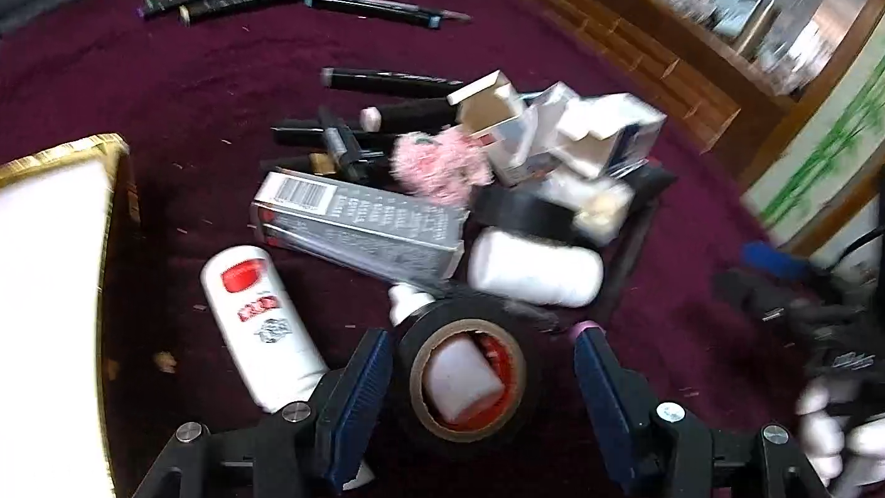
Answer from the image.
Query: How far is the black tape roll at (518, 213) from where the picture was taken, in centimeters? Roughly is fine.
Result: The camera is 18 centimeters from the black tape roll at (518, 213).
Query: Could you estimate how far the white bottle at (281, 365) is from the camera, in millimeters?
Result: Estimated at 117 millimeters.
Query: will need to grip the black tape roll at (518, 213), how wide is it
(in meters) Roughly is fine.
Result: Just about 0.02 meters.
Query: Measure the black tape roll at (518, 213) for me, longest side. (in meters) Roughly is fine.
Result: 0.05 meters.
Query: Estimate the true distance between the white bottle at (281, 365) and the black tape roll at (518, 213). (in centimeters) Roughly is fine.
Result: I'd say 12 centimeters.
